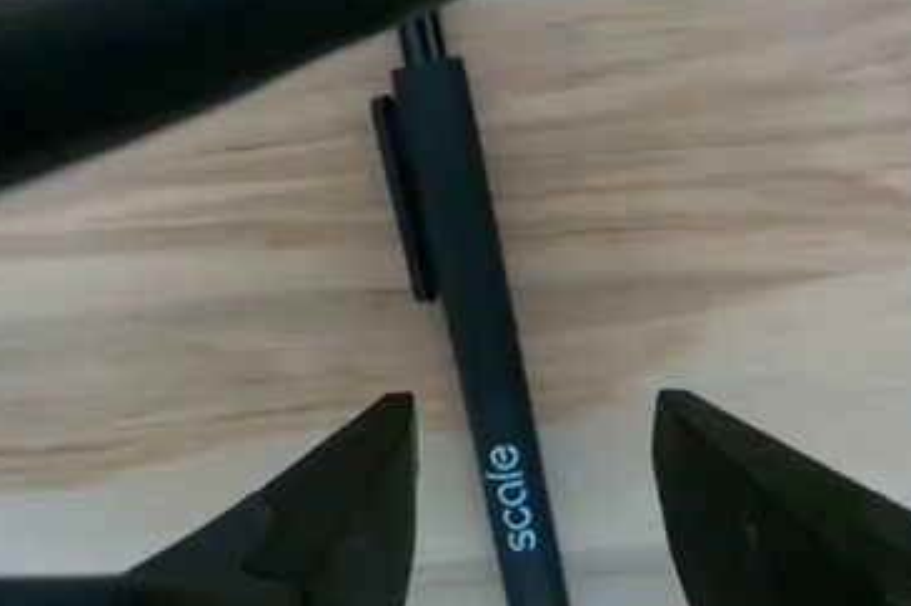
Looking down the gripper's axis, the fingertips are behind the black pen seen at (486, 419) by 1.1 cm.
